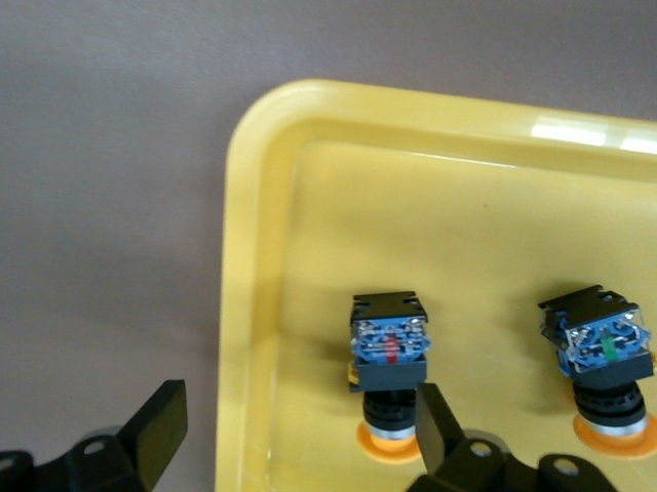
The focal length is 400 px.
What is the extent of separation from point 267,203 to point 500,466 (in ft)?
0.451

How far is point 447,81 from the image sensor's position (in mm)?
176

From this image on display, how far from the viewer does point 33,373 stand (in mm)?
225

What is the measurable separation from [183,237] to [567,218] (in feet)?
0.625

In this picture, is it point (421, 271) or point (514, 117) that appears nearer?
point (514, 117)

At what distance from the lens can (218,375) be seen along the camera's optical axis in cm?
22.4

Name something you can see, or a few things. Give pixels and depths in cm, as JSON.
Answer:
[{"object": "yellow-capped button", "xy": [390, 354], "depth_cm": 18.4}]

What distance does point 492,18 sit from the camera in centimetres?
16.8

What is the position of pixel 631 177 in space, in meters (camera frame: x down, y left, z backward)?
(-0.032, -0.138, -0.181)

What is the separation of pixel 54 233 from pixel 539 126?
9.12 inches

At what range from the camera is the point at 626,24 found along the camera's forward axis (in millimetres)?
168

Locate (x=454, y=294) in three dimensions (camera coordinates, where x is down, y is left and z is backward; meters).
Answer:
(0.024, -0.064, -0.206)

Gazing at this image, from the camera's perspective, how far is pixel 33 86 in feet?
0.586

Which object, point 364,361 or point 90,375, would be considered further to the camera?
point 90,375

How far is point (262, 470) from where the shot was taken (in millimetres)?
244

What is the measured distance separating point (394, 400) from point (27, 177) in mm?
209

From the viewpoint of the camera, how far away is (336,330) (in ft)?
0.702

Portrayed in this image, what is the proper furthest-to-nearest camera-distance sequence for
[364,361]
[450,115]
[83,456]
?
[364,361], [450,115], [83,456]
